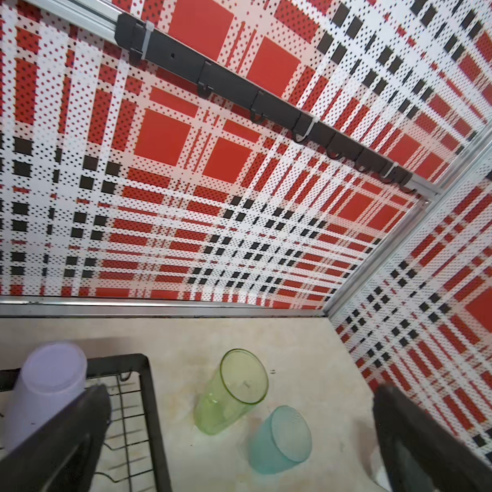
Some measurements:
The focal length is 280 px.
range to the lavender cup at (x=50, y=383) from gripper tips - 292 millimeters
